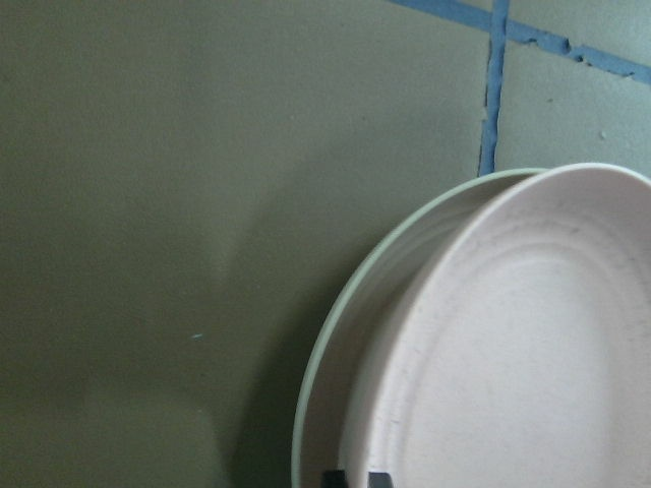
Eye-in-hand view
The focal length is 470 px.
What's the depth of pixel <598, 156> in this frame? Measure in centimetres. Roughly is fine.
That's 26 centimetres.

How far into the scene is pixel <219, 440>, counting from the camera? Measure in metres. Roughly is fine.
Around 0.19 metres.

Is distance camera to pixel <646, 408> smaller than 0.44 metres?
yes

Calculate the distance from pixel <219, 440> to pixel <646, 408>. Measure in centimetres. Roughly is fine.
About 21 centimetres apart.

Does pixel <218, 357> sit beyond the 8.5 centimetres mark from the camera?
yes

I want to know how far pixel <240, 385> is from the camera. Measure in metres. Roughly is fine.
It's about 0.19 metres away.

